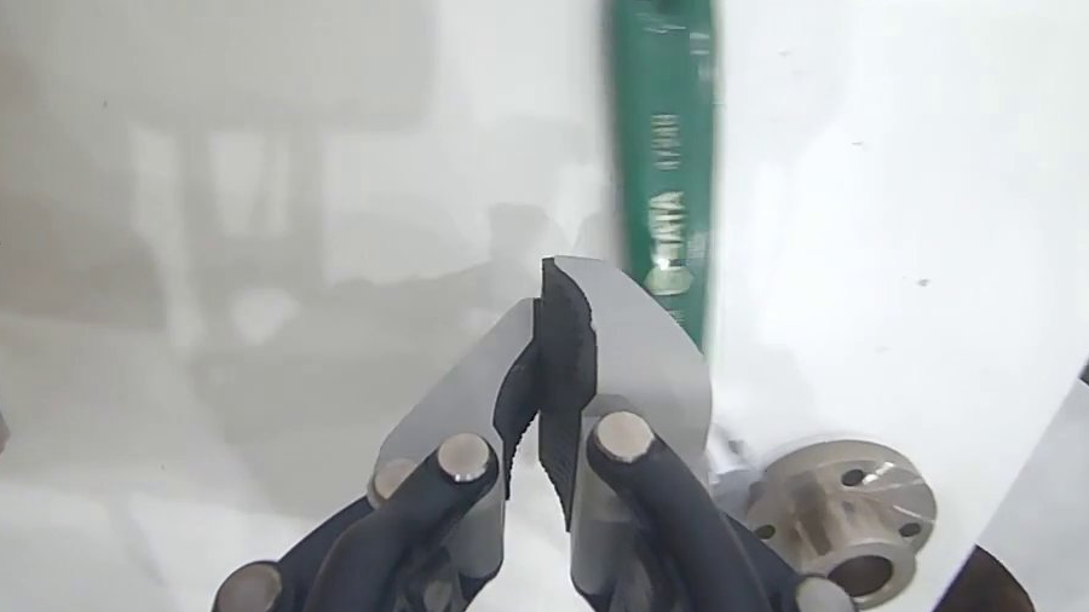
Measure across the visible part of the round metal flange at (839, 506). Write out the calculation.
True span ≈ 4.7 cm
Opposite edges: (769, 464), (916, 552)
Span in pixels = √((916 - 769)² + (552 - 464)²) = 171 px
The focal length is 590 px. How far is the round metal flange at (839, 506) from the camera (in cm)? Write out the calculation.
Depth = focal length × true span / span in pixels = 590 × 4.7 / 171 = 16.2 cm
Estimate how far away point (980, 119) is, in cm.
11.9
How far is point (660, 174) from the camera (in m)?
0.122
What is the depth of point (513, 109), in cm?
12.5
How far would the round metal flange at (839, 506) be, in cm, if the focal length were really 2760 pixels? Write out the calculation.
Depth = focal length × true span / span in pixels = 2760 × 4.7 / 171 = 75.9 cm
